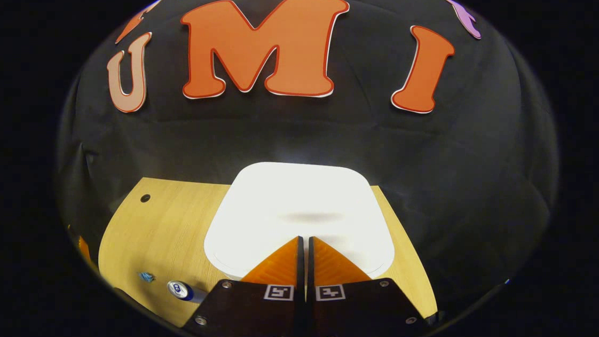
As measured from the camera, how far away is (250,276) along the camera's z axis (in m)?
0.079

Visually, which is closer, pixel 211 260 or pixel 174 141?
pixel 211 260

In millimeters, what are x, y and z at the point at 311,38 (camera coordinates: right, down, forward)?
(19, -257, 216)

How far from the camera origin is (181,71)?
240 mm

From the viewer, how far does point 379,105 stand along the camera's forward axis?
33.0 centimetres

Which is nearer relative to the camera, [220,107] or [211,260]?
[211,260]

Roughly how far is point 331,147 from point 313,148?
0.046 metres

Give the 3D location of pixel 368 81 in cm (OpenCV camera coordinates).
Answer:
(13.9, -20.0, 28.8)

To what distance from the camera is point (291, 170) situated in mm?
258

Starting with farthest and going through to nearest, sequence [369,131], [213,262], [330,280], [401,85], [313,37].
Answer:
1. [369,131]
2. [401,85]
3. [313,37]
4. [213,262]
5. [330,280]

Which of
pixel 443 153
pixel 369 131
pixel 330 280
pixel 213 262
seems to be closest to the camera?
pixel 330 280

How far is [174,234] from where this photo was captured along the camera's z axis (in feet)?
1.205

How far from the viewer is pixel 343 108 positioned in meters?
0.337

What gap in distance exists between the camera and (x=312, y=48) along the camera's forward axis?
0.760 feet

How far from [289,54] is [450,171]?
656 millimetres

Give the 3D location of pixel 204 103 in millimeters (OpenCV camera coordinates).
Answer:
(-211, -161, 310)

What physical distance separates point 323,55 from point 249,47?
13.7 centimetres

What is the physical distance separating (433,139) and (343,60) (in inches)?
15.28

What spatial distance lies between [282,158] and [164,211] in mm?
451

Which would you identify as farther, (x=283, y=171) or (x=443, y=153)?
(x=443, y=153)

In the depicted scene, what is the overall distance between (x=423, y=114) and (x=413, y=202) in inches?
17.08

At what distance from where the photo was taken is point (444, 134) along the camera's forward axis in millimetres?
386

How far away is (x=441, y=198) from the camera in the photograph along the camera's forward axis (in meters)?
0.500
